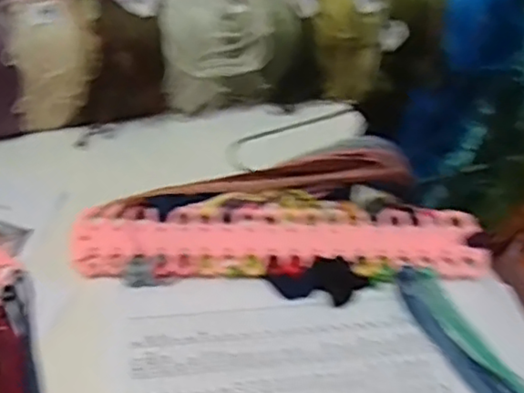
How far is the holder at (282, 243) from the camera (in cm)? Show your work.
Edge pixels: (70, 248), (486, 251)
True span ≈ 30.3 cm
Apparent span = √((486 - 70)² + (251 - 248)²) = 416 px
Focal length ≈ 640 px
Depth = focal length · true span / apparent span = 640 · 30.3 / 416 = 46.6 cm
